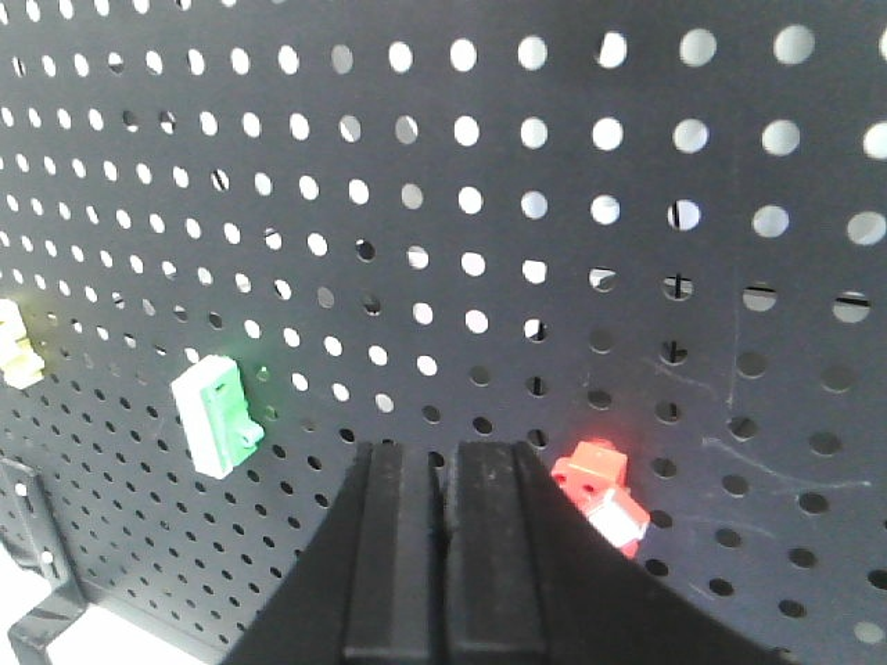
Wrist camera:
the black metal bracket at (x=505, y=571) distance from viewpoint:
76 millimetres
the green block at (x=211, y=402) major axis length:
38 millimetres
